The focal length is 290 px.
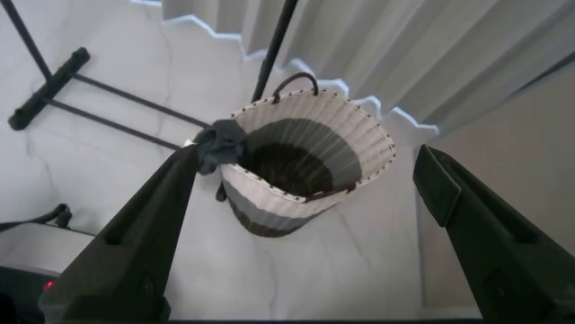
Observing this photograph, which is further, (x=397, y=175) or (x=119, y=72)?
(x=397, y=175)

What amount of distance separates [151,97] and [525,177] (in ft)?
4.662

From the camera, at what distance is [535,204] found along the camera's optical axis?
92.1cm

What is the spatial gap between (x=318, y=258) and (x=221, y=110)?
73.5 centimetres

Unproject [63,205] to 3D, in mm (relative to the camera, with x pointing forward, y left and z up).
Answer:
(776, 603, -120)

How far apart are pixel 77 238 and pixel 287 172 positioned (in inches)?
27.33

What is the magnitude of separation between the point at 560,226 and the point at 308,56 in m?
1.171

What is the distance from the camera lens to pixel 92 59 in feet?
3.830

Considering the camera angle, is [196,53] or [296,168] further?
[196,53]

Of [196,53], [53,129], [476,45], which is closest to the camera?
[53,129]

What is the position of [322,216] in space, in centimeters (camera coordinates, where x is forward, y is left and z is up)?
(116.9, -15.0, -22.1)

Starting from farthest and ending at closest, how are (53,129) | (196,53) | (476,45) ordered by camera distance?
(196,53), (476,45), (53,129)

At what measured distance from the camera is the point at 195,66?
4.331 ft

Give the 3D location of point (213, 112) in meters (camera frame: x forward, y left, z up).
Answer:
(1.239, 0.307, 0.209)

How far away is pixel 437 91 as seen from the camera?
4.594ft

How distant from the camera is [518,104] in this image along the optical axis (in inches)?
42.70

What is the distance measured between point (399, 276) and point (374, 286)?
129mm

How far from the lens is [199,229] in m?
1.011

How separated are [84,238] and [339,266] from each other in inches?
32.86

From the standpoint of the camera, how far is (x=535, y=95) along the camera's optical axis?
1.042 meters

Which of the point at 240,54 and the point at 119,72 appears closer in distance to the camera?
the point at 119,72

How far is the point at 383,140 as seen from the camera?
2.892 ft

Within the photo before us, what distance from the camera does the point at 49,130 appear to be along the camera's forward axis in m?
0.989
